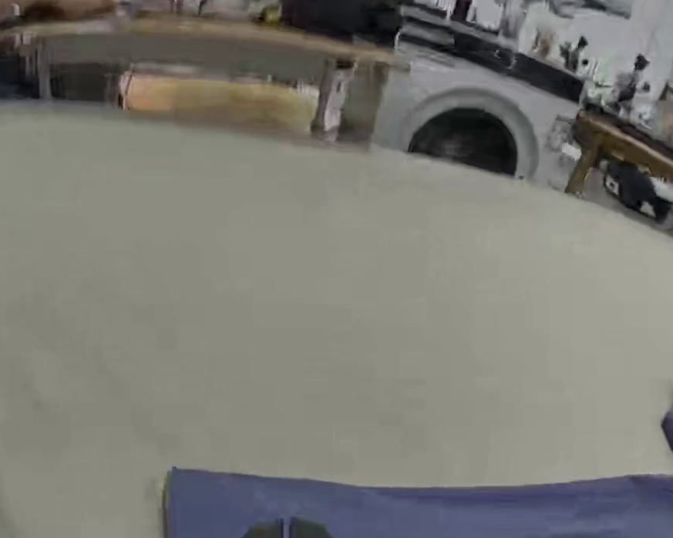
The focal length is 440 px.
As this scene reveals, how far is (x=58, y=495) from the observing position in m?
0.175

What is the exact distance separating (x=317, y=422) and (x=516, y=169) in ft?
3.998

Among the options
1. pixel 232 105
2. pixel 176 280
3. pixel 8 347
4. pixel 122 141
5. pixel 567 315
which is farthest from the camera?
pixel 232 105

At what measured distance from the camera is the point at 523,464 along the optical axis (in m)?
0.277

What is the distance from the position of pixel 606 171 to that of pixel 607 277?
13.739 ft

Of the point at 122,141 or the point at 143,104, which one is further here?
the point at 143,104

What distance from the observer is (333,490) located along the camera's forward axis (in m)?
0.228

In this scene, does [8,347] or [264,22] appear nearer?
[8,347]

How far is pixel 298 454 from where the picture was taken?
0.243 metres

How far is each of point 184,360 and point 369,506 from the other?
0.154 metres

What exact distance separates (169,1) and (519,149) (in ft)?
3.394

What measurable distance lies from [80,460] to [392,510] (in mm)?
181

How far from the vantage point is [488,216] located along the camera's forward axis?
0.669 m

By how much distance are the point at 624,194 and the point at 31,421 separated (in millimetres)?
4534

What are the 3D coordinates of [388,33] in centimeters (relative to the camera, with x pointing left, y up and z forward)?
(-14.2, 58.5, 100.1)

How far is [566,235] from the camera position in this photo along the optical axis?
0.715 meters

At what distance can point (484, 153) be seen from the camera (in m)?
1.254

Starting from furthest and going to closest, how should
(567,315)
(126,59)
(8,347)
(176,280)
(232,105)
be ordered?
(232,105), (126,59), (567,315), (176,280), (8,347)

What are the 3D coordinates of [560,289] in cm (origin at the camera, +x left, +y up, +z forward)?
(-28.9, -1.9, 52.5)

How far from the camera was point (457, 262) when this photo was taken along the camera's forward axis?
501 millimetres

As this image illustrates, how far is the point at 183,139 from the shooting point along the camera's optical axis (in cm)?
64.5

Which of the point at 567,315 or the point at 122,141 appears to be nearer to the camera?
the point at 567,315

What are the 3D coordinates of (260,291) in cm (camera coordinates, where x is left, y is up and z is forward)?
(6.3, -1.9, 36.4)
